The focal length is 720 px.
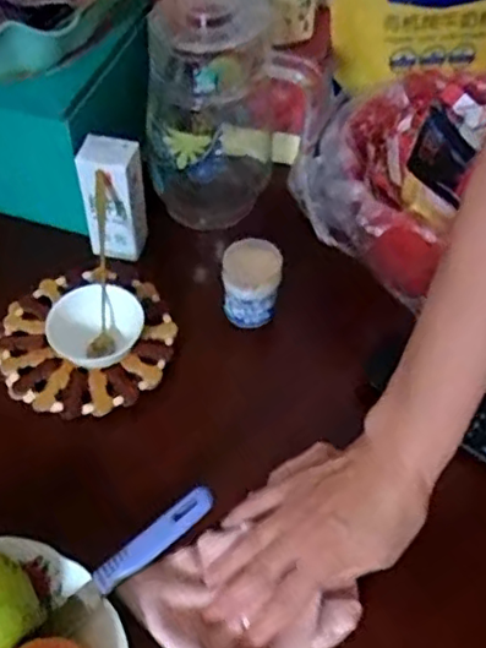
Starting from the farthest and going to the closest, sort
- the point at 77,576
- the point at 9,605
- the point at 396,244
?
the point at 396,244, the point at 77,576, the point at 9,605

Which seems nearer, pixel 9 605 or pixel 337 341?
pixel 9 605

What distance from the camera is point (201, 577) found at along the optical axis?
530 mm

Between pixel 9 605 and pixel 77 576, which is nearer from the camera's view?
pixel 9 605

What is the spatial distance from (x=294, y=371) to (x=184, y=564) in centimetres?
23.4

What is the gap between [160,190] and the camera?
2.436 ft

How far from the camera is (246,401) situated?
68.3cm

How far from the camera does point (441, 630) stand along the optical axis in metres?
0.52

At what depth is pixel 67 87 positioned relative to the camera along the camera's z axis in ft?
2.23

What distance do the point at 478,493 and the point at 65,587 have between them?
310mm

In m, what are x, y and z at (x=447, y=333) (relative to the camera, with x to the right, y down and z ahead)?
(0.125, 0.007, 0.469)

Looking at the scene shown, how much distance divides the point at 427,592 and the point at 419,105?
43.2 cm

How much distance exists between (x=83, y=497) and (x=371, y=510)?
0.821 ft

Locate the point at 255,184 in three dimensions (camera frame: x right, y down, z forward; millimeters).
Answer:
(10, -141, 757)

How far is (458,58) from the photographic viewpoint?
0.74 m

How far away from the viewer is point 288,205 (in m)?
0.77

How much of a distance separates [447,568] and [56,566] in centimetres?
28.2

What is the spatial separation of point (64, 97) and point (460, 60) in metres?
0.38

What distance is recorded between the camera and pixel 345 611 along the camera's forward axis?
0.51 m

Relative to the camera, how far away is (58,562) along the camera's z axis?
503 mm

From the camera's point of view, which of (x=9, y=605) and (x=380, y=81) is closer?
(x=9, y=605)

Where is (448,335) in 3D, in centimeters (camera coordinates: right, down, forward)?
(12.5, 0.8, 46.8)

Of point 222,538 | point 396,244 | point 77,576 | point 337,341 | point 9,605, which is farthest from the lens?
point 337,341
